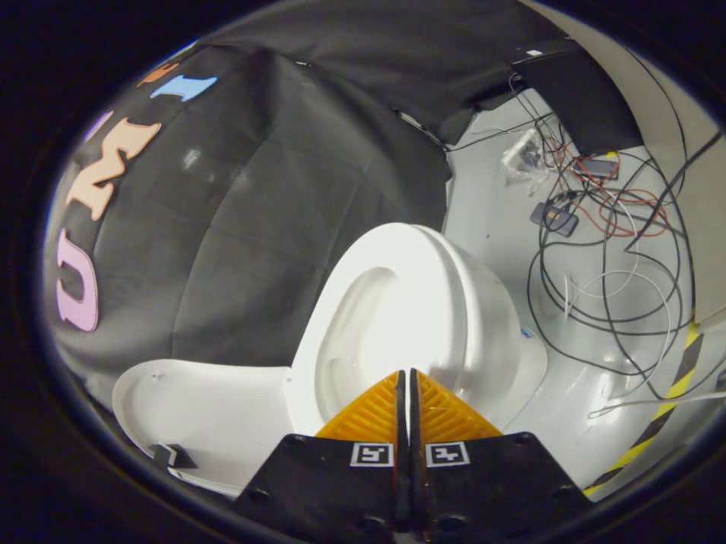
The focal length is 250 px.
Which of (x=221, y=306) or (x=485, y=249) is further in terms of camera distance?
(x=485, y=249)

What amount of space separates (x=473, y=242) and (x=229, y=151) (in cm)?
71.7

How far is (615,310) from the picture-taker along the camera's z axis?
248 millimetres

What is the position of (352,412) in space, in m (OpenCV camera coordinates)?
(-0.009, 0.074, 0.098)

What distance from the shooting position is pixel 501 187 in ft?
2.023

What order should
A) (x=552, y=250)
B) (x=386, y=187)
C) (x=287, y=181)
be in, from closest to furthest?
(x=552, y=250)
(x=287, y=181)
(x=386, y=187)

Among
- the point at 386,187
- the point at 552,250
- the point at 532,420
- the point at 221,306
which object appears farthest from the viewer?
the point at 386,187

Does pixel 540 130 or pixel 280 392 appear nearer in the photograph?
pixel 280 392

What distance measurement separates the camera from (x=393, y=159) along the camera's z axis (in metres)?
0.714

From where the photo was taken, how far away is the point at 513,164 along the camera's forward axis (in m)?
0.549

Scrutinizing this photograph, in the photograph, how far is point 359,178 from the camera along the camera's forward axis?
66.3 cm

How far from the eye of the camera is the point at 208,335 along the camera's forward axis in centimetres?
48.7

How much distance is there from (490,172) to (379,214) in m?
0.411

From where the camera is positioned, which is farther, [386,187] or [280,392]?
[386,187]

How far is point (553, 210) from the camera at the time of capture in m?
0.419

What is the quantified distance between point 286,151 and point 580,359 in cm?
83.4

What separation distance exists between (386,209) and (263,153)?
402 mm

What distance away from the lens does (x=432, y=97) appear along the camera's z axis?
2.183 feet

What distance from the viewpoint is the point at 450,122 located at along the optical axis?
0.765 meters

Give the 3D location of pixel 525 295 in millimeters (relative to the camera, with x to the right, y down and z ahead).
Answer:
(337, 56, 437)

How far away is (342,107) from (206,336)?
0.808m

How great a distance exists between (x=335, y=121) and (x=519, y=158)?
54.5cm

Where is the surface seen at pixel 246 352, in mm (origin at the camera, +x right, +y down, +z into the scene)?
(-294, 215, 528)
